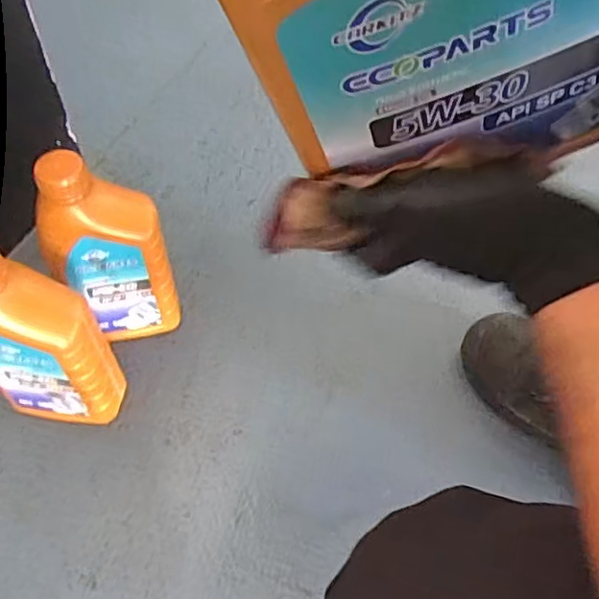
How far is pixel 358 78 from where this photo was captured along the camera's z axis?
26.0 centimetres

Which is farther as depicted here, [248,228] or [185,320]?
[248,228]

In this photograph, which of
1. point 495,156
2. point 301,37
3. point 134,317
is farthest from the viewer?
point 134,317

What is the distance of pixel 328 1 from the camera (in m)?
0.22

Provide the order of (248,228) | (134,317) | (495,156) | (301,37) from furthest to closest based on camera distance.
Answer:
(248,228), (134,317), (495,156), (301,37)

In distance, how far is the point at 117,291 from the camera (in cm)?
62.6

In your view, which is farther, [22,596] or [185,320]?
[185,320]

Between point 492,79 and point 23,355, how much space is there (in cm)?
43.4

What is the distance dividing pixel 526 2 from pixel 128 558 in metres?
0.54

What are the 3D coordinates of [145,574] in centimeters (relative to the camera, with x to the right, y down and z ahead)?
(-13.9, 24.8, 56.1)

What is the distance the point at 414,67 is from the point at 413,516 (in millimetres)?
255

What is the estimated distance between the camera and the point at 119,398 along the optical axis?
24.69 inches

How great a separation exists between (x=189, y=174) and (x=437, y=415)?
1.512ft

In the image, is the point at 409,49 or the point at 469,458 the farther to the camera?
the point at 469,458

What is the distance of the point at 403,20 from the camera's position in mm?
236

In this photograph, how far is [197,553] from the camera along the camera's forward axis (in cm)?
57.2

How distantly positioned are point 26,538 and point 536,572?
46.9 cm

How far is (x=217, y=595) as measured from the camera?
1.811 ft

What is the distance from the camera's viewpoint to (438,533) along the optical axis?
35.2cm

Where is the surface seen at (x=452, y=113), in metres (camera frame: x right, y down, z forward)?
(0.072, -0.088, 0.293)

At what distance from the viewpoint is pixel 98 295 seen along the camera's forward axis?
0.63 meters

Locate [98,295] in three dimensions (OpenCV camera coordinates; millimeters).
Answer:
(-203, -4, 627)

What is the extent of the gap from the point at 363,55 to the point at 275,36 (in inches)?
1.48
